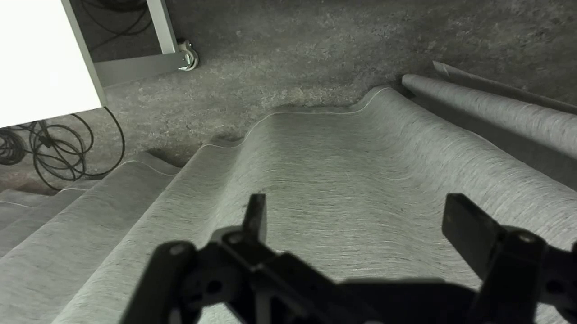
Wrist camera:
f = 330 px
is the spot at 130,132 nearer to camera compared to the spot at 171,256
no
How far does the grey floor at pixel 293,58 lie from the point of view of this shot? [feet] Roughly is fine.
4
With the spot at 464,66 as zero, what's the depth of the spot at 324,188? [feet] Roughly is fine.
-2
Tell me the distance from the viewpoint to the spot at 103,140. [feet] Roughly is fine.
5
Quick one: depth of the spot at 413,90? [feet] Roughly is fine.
4
